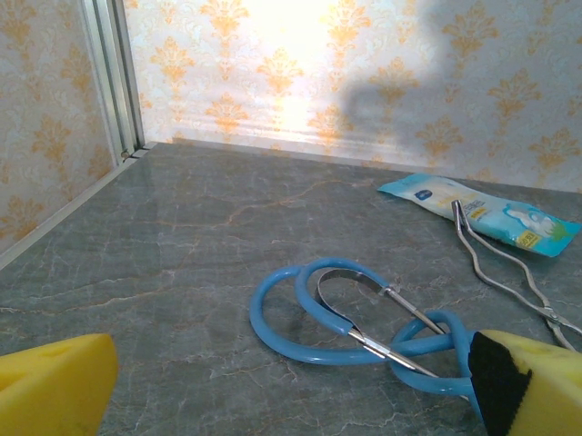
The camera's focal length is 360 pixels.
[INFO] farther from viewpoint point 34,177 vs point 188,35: point 188,35
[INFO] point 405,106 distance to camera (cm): 45.2
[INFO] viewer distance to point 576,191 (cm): 47.1
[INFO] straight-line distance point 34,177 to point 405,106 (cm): 43.8
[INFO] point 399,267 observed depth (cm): 29.8
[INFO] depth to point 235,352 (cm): 22.1
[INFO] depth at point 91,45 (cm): 43.3
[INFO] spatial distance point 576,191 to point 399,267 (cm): 34.7
